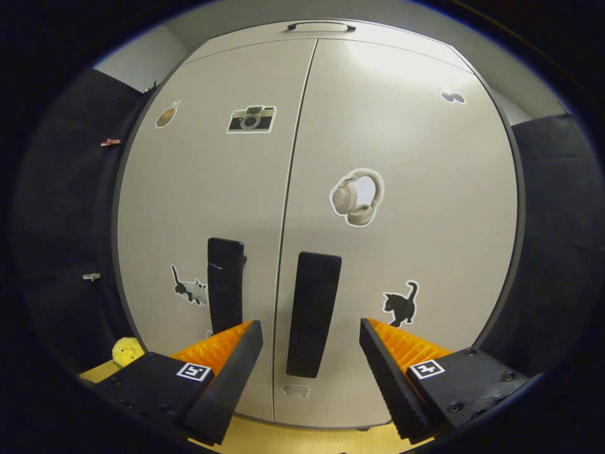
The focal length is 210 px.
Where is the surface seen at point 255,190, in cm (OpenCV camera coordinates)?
(-4.2, -3.8, 17.5)

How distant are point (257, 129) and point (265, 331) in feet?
0.757

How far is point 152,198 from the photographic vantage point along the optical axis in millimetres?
193

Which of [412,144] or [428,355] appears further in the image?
[412,144]

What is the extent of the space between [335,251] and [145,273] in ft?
0.809

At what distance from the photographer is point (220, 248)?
14.7 centimetres

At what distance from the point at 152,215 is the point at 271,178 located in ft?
0.522

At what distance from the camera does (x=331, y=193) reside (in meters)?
0.166

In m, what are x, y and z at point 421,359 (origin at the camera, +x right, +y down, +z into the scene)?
(0.061, 0.078, 0.068)

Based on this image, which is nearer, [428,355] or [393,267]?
[428,355]

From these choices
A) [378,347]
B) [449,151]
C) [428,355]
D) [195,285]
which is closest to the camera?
[428,355]

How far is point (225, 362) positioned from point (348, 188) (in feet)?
0.546

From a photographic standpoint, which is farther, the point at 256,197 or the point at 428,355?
the point at 256,197

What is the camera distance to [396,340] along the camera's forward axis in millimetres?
97

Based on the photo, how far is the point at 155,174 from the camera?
0.192 meters

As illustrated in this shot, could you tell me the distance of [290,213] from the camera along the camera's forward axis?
0.171m

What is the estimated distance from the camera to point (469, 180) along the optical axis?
0.147 m

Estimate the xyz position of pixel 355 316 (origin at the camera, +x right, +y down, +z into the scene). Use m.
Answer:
(0.048, 0.093, 0.164)

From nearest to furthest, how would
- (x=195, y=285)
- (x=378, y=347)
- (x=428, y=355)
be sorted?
(x=428, y=355), (x=378, y=347), (x=195, y=285)

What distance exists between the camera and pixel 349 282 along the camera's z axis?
16.4 centimetres

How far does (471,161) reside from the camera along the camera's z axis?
146 millimetres

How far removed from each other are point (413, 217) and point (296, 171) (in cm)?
11.2

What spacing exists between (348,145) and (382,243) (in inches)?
4.05
